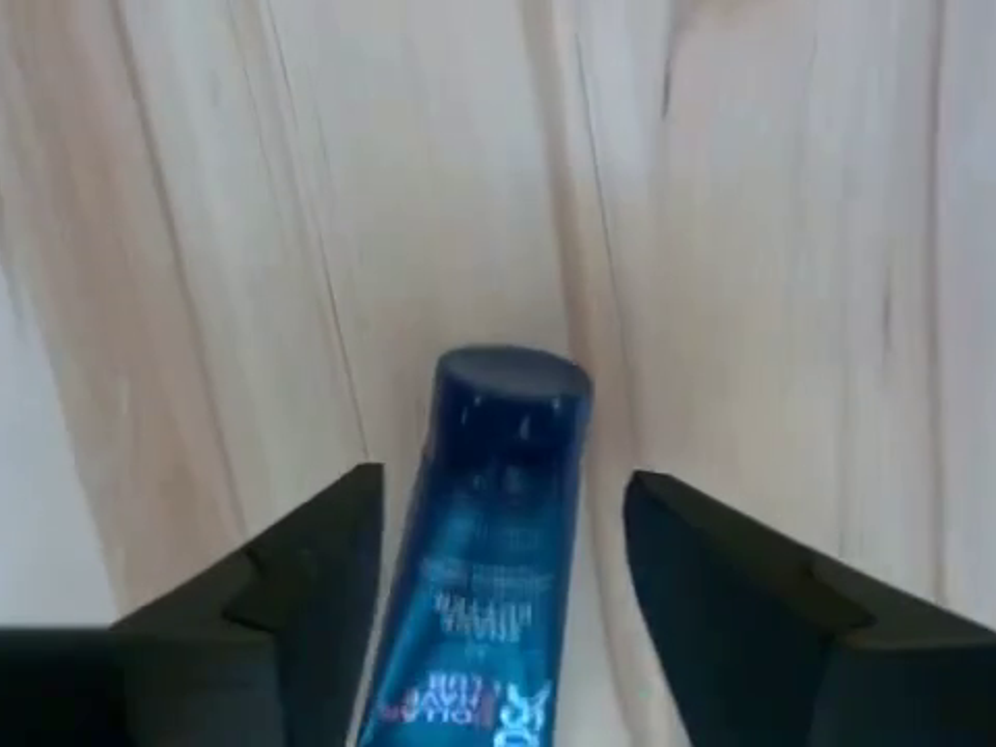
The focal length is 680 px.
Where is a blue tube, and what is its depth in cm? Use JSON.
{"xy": [465, 681], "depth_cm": 9.7}
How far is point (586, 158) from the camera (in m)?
0.131
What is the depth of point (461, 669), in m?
0.097
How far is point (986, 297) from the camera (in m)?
0.131
